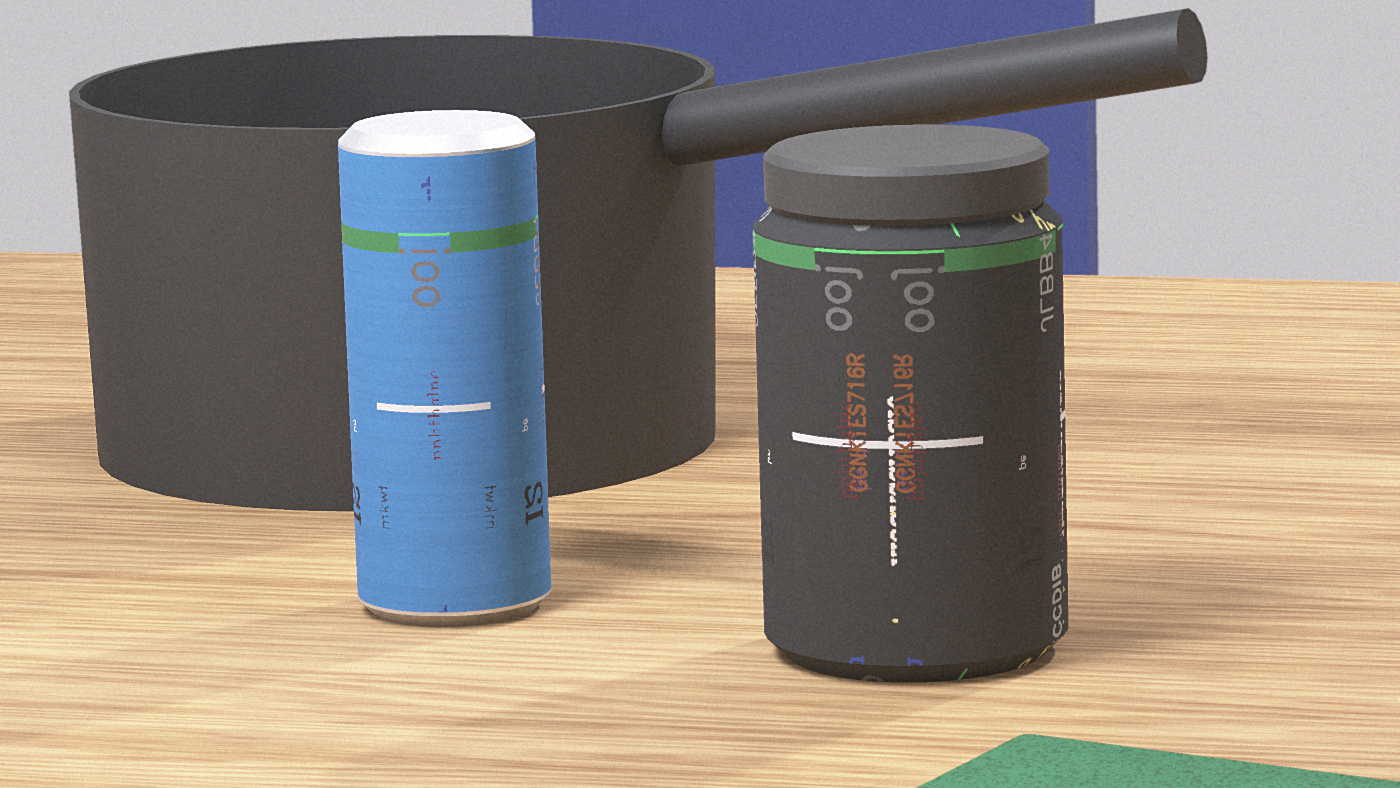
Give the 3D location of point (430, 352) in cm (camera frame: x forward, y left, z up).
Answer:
(140.7, 7.2, 1.1)

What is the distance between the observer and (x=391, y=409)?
4.638 feet

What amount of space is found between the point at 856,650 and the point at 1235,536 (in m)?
0.191

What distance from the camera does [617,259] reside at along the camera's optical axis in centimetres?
157.8

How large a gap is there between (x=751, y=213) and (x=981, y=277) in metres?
3.366

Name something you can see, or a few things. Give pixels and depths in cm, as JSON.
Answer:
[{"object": "pot", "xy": [617, 222], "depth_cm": 157.6}, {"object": "jar", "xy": [911, 402], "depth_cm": 133.4}]

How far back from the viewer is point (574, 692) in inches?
53.34

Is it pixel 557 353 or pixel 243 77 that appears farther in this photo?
pixel 243 77

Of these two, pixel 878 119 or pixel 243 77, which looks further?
pixel 243 77

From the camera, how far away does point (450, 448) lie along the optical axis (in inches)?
55.59

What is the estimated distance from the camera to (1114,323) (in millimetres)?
1819

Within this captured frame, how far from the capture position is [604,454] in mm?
1587

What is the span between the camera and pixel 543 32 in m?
4.713

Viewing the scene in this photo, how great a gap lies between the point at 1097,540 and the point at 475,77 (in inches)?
12.98

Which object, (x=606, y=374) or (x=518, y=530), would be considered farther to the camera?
(x=606, y=374)

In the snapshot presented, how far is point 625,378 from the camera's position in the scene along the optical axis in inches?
62.54

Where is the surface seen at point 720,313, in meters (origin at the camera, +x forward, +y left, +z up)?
(1.858, -0.007, 0.028)

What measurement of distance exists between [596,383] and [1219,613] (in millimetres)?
245
